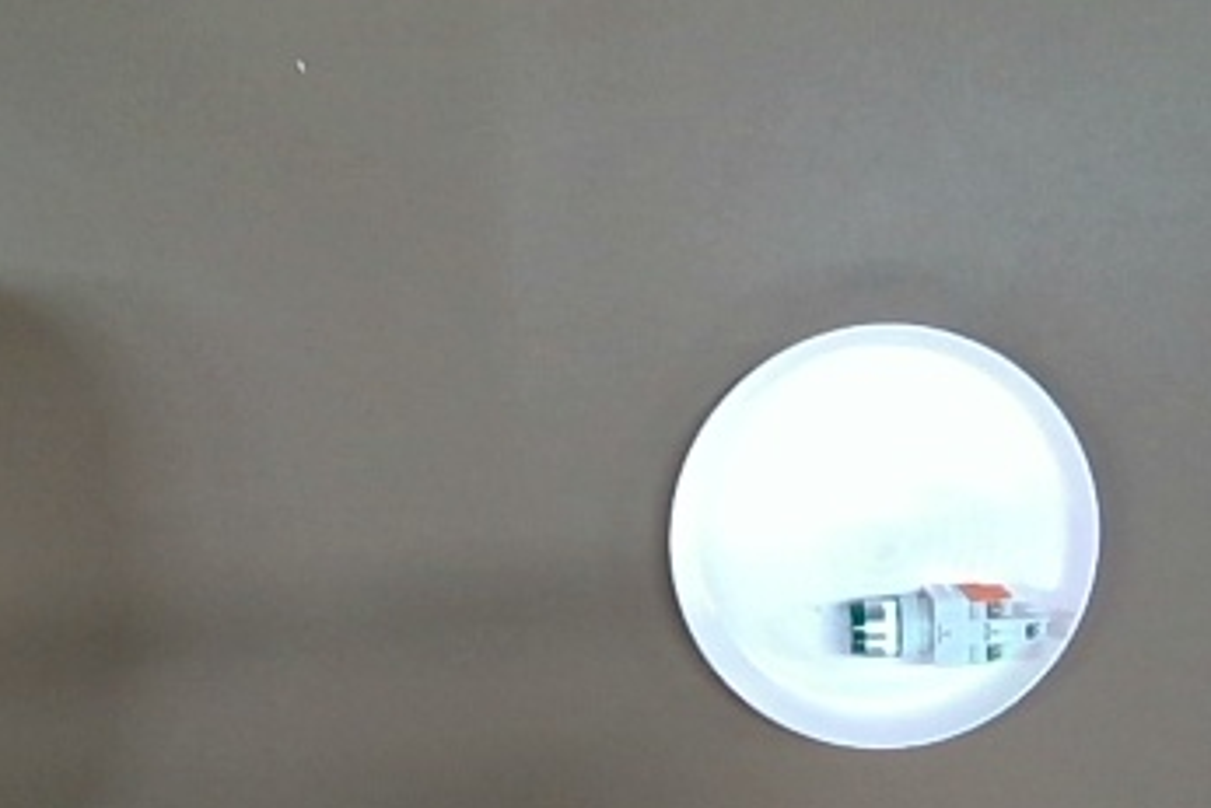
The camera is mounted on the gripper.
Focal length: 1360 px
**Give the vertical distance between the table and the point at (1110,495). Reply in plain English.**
It's 0.000 m up.

